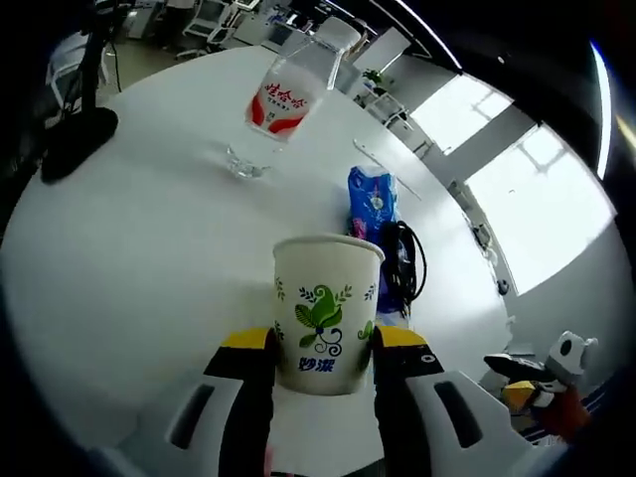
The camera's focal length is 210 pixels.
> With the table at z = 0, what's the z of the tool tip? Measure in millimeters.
approx. 44 mm
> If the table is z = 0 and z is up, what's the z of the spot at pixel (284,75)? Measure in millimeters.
approx. 113 mm
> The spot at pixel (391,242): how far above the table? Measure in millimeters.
approx. 46 mm
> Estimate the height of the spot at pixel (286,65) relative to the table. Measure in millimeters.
approx. 120 mm
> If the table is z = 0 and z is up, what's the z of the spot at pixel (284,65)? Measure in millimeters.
approx. 119 mm
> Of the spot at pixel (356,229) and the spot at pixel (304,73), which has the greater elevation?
the spot at pixel (304,73)
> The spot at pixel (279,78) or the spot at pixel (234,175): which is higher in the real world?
the spot at pixel (279,78)
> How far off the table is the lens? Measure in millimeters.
approx. 150 mm
